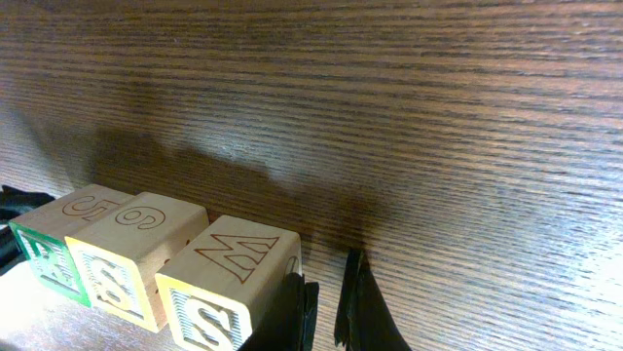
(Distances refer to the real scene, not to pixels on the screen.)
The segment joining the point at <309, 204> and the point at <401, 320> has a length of 4.7 centimeters.
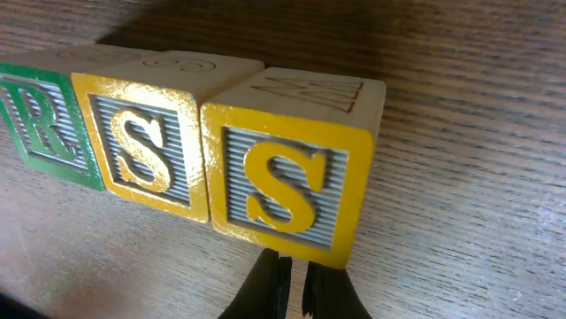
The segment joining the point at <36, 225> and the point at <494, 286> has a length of 22.3 centimeters.
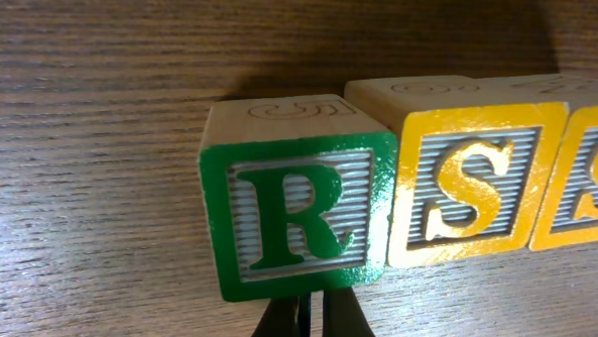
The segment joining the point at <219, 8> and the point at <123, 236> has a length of 5.9 centimeters.
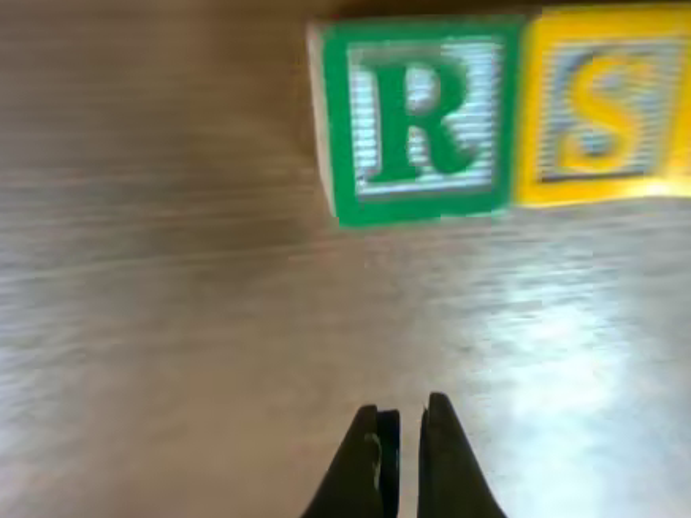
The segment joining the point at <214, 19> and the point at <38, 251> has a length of 6.2 centimeters.
